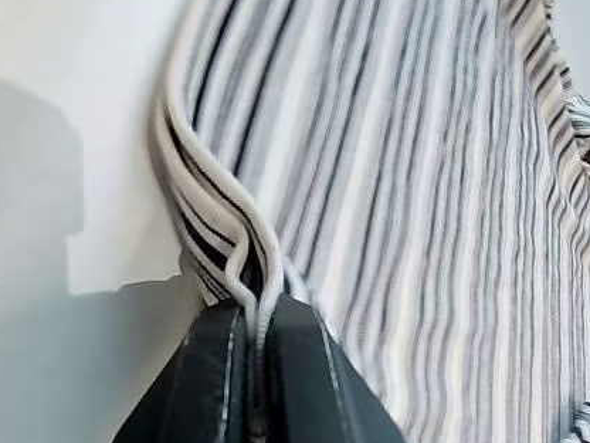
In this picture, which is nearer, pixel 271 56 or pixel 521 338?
pixel 271 56

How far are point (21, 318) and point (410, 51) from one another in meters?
0.189

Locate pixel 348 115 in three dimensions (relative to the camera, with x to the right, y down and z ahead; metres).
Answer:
(0.019, -0.039, 0.169)

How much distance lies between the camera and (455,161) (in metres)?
0.213

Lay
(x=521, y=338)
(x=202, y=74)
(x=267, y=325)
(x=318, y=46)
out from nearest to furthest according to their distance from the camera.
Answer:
(x=267, y=325) < (x=202, y=74) < (x=318, y=46) < (x=521, y=338)

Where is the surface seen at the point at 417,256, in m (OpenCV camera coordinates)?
(0.049, 0.014, 0.175)

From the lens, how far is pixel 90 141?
10.5 centimetres

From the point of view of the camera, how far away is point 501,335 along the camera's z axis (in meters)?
0.208

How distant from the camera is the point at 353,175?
0.536 feet

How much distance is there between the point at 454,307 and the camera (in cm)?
18.5

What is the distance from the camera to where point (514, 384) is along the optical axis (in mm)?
204

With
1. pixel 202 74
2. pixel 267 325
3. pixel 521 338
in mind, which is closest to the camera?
pixel 267 325

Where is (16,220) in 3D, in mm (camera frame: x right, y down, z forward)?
(-61, 0, 91)

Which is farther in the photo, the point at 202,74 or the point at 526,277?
the point at 526,277

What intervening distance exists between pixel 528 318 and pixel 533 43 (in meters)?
0.170

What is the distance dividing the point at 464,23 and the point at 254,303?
0.219 metres

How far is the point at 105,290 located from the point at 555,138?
0.976 ft

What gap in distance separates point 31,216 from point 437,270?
0.488ft

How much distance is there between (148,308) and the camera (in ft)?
0.334

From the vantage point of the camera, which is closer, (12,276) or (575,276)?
(12,276)

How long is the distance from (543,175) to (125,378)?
27.2 cm

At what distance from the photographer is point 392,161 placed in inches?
7.11

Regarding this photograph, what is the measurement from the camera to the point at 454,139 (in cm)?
21.6
